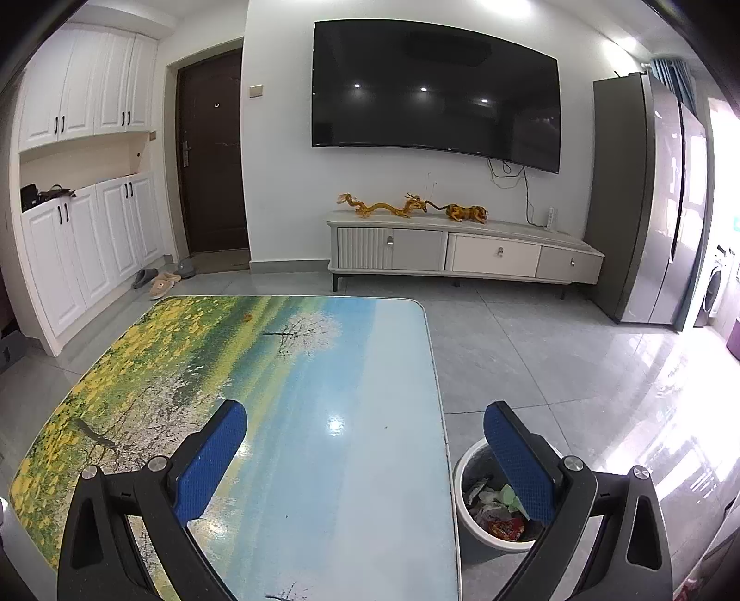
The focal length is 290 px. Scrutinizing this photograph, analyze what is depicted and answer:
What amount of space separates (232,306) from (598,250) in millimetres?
2222

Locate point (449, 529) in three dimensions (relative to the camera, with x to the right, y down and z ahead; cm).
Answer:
(7.2, 17.6, 18.9)

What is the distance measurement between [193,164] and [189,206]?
0.420m

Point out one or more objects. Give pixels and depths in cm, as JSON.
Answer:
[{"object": "landscape-printed table", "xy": [323, 370], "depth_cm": 37.0}]

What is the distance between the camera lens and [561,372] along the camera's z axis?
101.5cm

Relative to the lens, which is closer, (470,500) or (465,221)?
(470,500)

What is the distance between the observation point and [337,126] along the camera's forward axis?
4.351ft

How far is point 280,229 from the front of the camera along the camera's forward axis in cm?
173.1

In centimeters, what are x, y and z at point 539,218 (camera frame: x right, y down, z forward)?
(120.7, -72.0, 161.5)

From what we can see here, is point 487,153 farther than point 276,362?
Yes

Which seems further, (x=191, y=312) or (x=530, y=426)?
(x=530, y=426)

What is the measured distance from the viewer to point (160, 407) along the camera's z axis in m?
0.292

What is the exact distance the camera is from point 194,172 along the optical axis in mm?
2023

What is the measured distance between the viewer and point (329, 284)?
1.706m

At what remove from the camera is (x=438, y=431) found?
0.284m

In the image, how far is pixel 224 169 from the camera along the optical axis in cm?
202.5

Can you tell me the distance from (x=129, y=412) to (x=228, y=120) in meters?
2.554

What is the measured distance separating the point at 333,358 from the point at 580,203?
2.185 m
